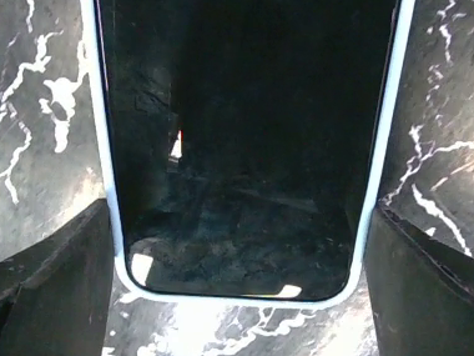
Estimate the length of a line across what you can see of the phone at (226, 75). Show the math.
Physical size ≈ 7.5 cm
Edge pixels: (92, 75), (398, 75)
Size in the image = 398 - 92 = 306 px
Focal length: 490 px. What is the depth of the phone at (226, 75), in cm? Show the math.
Depth = focal length × physical size / size in the image = 490 × 7.5 / 306 = 12.0 cm
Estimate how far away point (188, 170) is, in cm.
13.3
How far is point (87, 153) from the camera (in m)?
0.158
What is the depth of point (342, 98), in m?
0.121
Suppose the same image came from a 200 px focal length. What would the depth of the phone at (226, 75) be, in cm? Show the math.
Depth = focal length × physical size / size in the image = 200 × 7.5 / 306 = 4.9 cm
